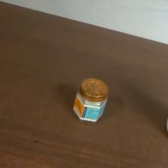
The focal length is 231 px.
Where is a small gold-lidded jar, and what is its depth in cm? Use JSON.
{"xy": [91, 100], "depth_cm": 30.2}
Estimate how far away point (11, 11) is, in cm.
60.2
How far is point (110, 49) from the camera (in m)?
0.527
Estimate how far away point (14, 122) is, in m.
0.298
